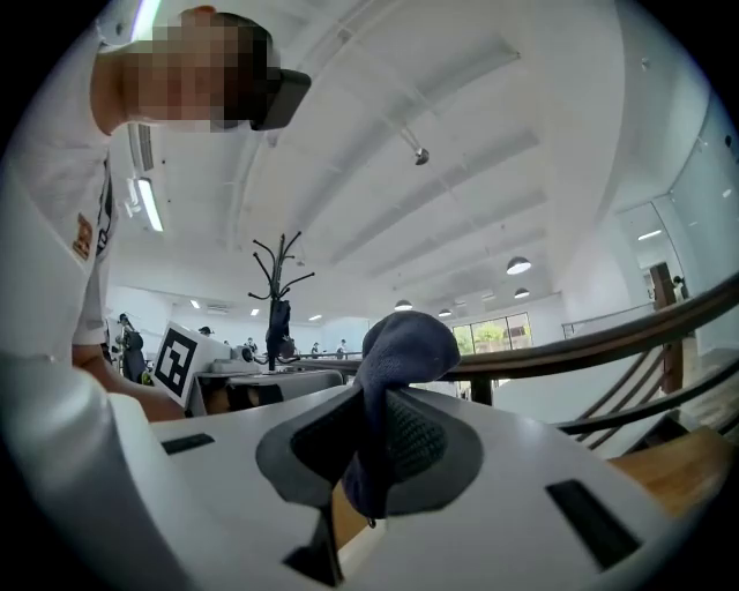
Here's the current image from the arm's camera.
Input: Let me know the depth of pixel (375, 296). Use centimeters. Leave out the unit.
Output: 699.4
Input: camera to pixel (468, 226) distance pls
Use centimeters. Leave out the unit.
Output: 441.6
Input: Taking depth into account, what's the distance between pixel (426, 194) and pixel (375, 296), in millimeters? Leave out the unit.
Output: 4218
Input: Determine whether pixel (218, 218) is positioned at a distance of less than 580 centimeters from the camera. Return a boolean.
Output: true
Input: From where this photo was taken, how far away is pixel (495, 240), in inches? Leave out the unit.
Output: 185.1
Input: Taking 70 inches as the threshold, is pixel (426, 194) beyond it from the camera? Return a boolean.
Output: true
